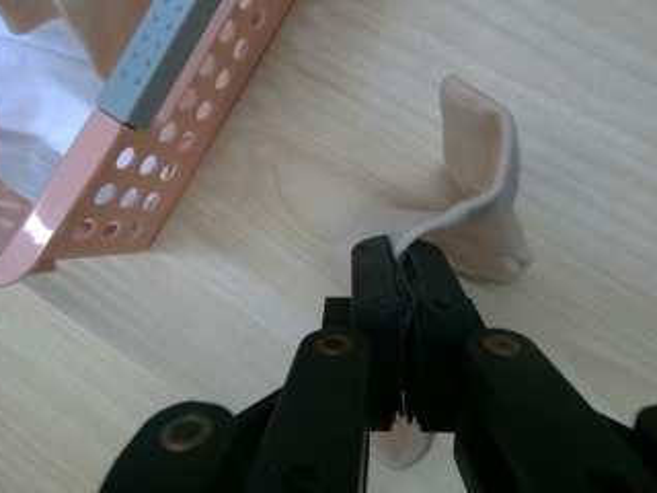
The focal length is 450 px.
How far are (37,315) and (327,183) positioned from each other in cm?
16.0

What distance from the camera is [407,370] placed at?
86 mm

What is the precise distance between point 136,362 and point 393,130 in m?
0.16

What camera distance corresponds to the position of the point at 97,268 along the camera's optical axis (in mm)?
225

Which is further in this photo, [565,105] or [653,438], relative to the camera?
[565,105]

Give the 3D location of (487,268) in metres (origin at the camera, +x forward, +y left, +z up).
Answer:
(0.185, -0.068, -0.009)

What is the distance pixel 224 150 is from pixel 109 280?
3.35 inches

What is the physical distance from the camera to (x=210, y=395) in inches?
8.41

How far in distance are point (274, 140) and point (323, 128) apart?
0.078 feet

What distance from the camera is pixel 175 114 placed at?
0.17 metres

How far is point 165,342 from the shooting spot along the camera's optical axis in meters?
0.22

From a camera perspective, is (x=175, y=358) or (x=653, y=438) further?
(x=175, y=358)

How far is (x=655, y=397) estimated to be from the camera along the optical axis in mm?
178

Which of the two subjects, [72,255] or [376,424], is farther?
[72,255]

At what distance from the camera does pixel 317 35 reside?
0.674 ft

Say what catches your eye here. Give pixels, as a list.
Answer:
- cloth (479,210)

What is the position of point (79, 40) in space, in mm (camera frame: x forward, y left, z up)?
(152, 82, 69)

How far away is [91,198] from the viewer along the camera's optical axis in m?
0.16
